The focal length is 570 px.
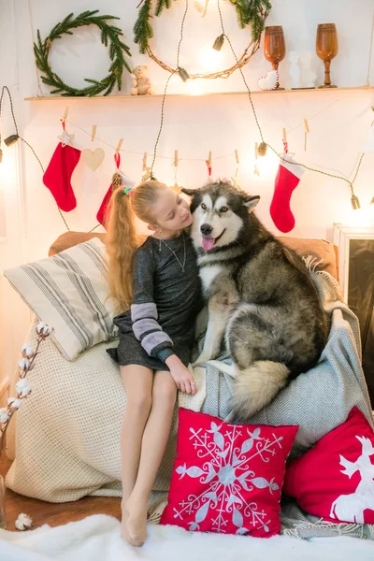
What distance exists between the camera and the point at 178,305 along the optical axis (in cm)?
235

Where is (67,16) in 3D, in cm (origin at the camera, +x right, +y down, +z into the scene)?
(-62, -138, 300)

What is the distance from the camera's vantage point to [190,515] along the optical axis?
1.95 meters

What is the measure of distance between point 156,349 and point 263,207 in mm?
1301

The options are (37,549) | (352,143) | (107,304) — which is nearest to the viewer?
(37,549)

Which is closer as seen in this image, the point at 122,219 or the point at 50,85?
the point at 122,219

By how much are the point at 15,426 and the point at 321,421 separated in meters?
1.25

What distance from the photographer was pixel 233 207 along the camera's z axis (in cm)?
237

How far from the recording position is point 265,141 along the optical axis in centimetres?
306

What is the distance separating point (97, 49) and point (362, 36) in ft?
4.49

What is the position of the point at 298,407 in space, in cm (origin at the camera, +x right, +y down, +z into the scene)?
(41, 47, 211)

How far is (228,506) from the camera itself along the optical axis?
6.34 ft

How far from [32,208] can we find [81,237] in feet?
1.76

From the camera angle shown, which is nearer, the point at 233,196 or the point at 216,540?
the point at 216,540

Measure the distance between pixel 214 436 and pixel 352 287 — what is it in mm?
1408

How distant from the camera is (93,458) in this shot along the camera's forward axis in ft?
7.20

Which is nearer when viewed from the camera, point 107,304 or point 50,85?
point 107,304

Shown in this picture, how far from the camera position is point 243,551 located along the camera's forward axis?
6.00ft

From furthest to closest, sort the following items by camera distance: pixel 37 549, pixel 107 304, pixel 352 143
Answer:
pixel 352 143
pixel 107 304
pixel 37 549

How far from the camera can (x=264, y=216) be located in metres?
3.13

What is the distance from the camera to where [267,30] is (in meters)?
2.81

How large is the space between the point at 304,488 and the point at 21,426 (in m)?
1.09

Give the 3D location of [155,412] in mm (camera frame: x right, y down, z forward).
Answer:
(-112, 473, 2051)
